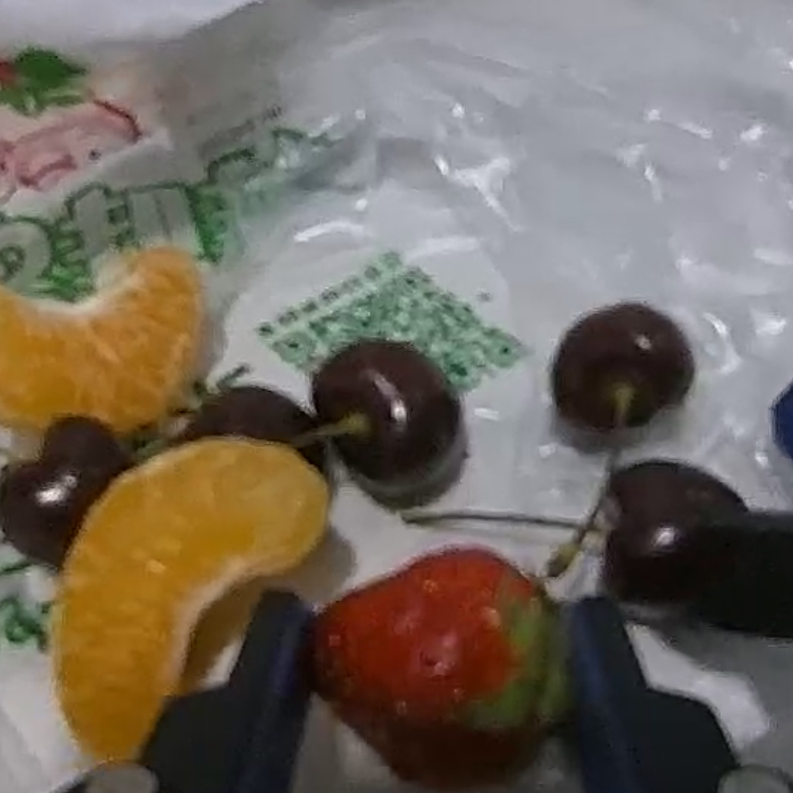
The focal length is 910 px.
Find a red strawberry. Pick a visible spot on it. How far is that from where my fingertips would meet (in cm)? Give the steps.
Where the fingertips would meet: at (428, 633), depth ≈ 13.1 cm
Red strawberry: at (438, 670), depth ≈ 10.0 cm
Forward = object depth - fingertip depth = 10.0 - 13.1 = -3.1 cm
Right of the fingertips ≈ 0.1 cm
Down from the fingertips ≈ -0.3 cm
Total distance = sqrt(forward^2 + right^2 + down^2) = sqrt((-3.1)^2 + 0.1^2 + (-0.3)^2) = 3.1 cm
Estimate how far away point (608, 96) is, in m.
0.216
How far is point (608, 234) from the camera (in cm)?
21.5
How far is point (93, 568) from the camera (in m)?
0.131
